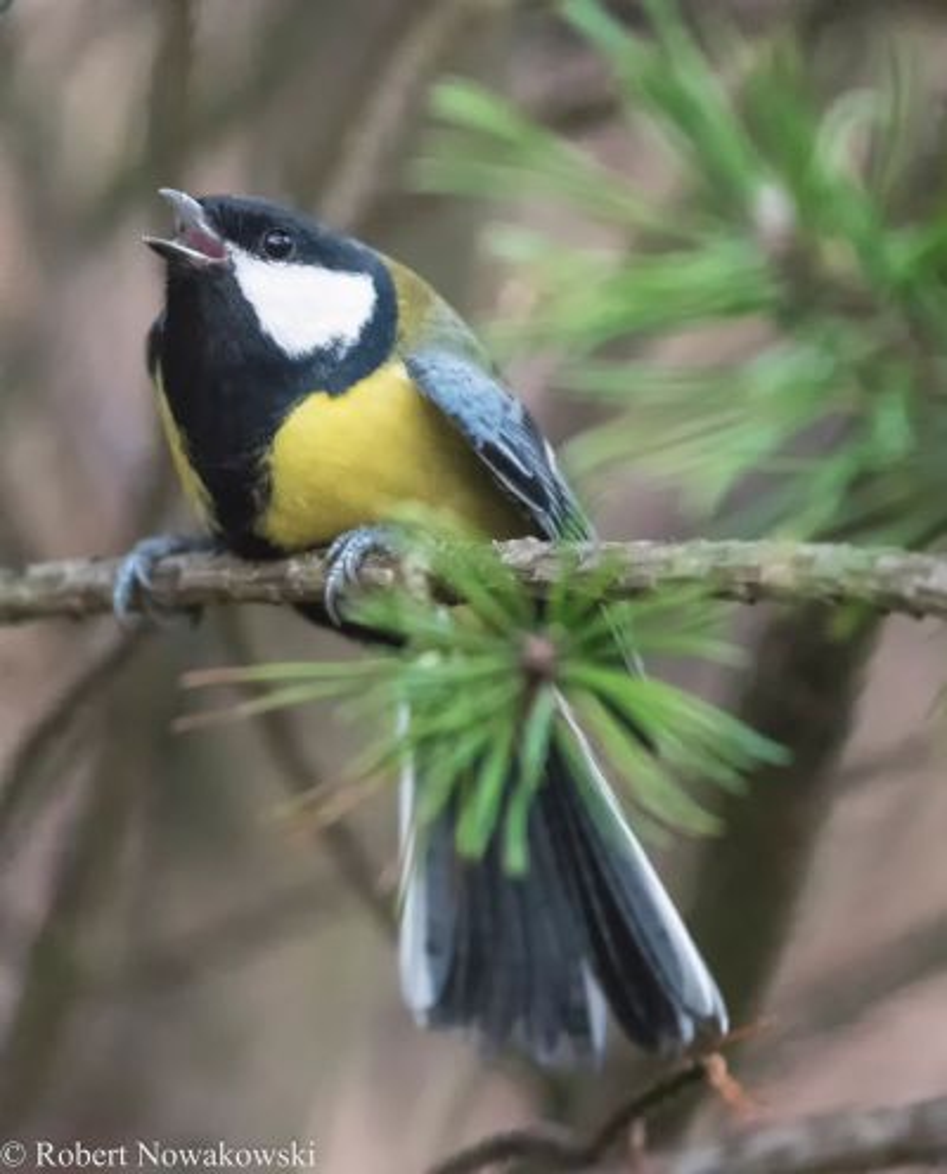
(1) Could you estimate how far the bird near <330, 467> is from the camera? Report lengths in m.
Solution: Approximately 0.385 m
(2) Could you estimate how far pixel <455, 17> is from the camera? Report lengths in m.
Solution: Approximately 0.456 m
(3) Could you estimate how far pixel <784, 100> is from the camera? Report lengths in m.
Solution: Approximately 0.301 m
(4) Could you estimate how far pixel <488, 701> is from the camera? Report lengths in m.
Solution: Approximately 0.284 m
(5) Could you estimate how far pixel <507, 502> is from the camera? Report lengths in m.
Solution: Approximately 0.403 m
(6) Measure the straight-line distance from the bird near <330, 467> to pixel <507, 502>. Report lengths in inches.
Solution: Approximately 1.2 in
